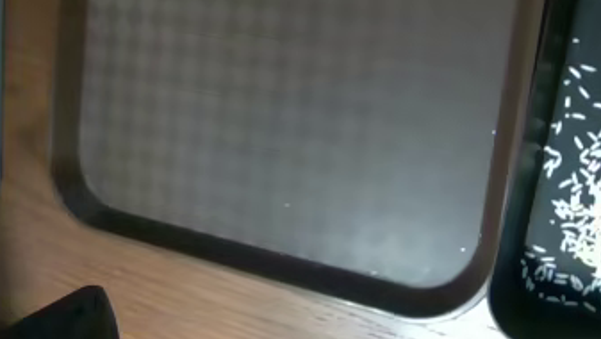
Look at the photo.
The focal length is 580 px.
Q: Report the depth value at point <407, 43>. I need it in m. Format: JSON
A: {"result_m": 0.297}
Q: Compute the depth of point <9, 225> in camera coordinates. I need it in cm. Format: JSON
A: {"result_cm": 45.5}
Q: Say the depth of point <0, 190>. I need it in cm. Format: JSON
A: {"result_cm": 45.3}
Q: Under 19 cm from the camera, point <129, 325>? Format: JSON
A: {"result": false}
